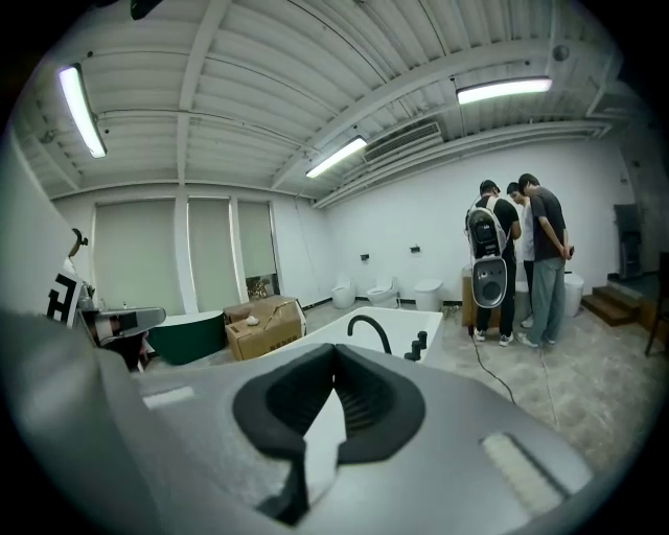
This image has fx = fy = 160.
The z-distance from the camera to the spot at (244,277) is 2.7 m.
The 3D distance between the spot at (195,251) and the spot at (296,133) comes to 2.5 m.
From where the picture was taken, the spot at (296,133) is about 1.8 m away.
